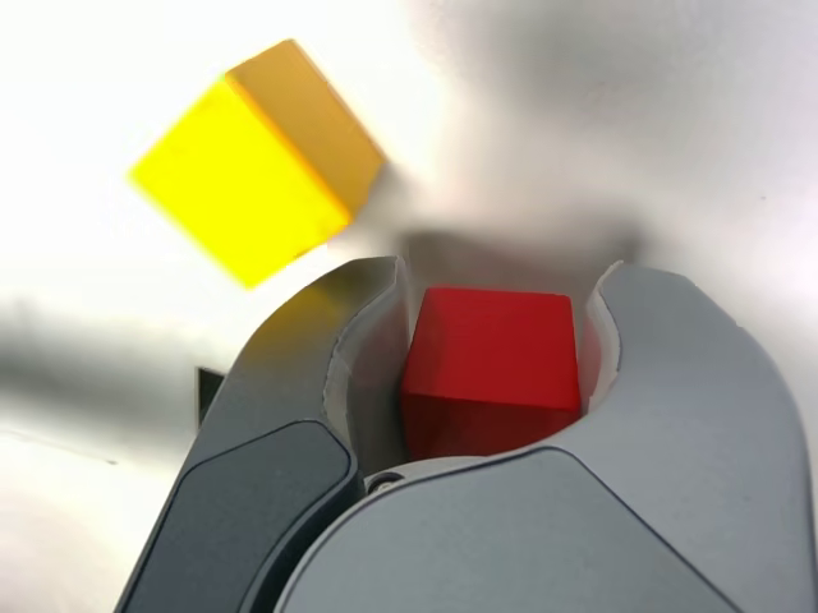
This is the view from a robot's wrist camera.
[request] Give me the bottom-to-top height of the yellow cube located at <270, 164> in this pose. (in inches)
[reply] 1.6in.
